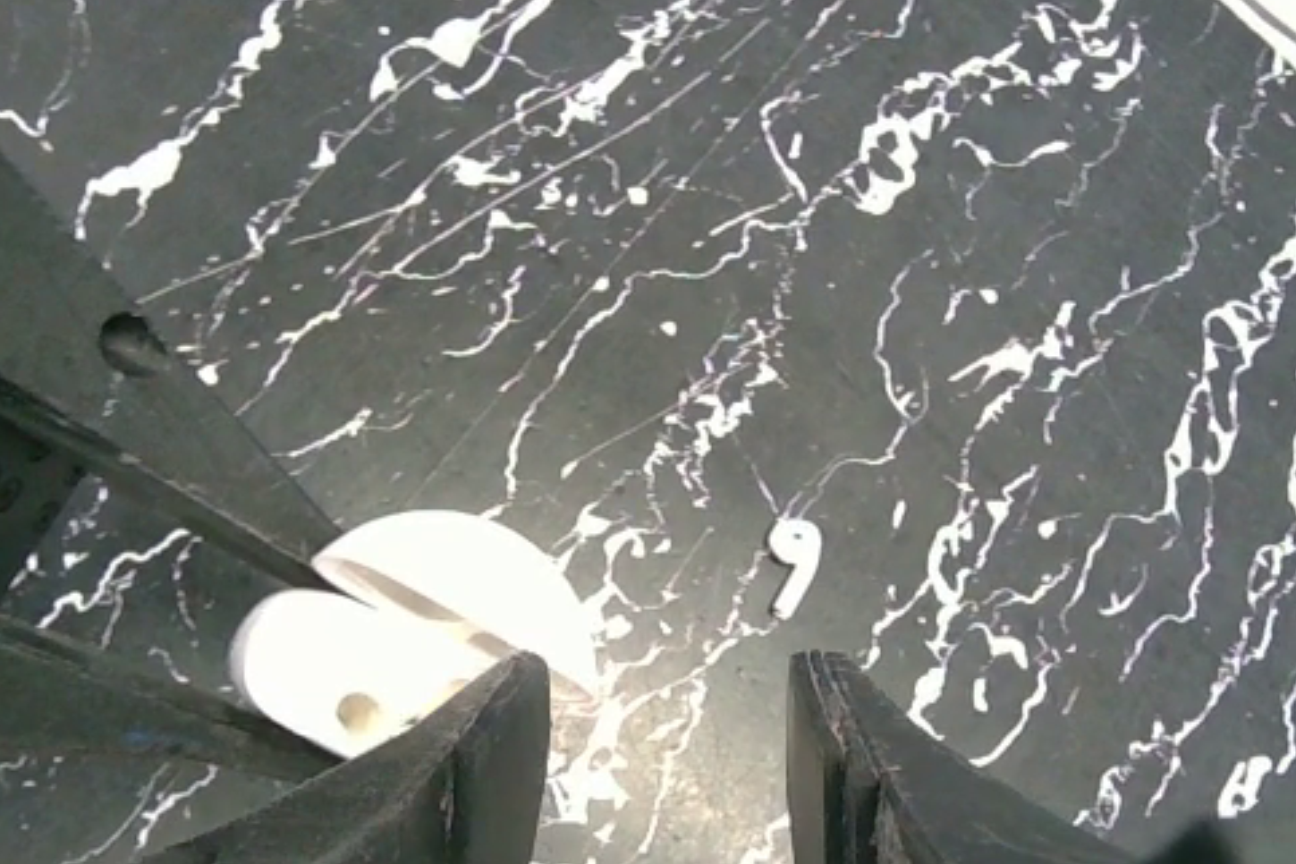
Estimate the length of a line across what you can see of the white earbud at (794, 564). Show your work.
Physical size: about 3.1 cm
Edges: (794, 519), (794, 613)
Size in pixels = 613 - 519 = 94 px
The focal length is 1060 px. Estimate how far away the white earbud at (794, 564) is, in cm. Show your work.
Distance from the camera = focal length * physical size / size in pixels = 1060 * 3.1 / 94 = 35.0 cm
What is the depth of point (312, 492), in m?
0.320
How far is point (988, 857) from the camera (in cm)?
7.4
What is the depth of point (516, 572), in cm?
15.8
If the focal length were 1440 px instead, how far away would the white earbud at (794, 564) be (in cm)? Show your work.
Distance from the camera = focal length * physical size / size in pixels = 1440 * 3.1 / 94 = 47.5 cm
